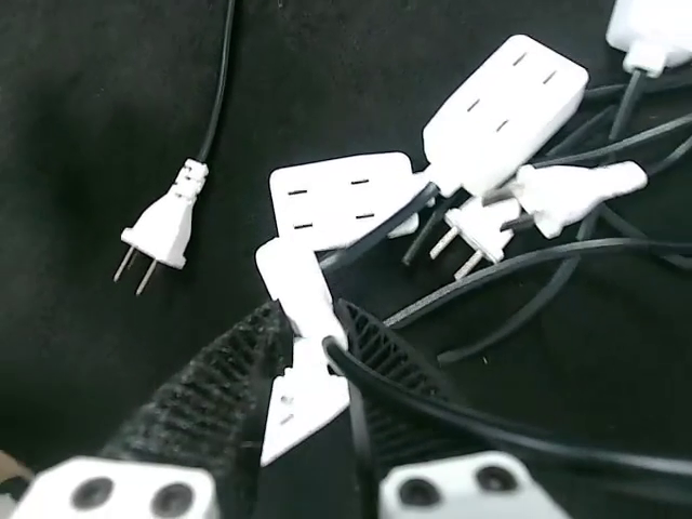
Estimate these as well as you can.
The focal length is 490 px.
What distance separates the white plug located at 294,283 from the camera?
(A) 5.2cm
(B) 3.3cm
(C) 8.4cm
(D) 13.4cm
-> D
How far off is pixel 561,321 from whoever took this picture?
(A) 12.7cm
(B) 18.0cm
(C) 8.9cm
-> B
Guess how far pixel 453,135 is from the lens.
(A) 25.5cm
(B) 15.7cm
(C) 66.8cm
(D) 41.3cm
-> B
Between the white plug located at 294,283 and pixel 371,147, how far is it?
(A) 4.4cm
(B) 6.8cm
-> B
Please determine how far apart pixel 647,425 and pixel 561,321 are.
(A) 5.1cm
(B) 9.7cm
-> A
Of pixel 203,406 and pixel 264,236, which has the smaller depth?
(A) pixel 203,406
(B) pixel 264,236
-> A
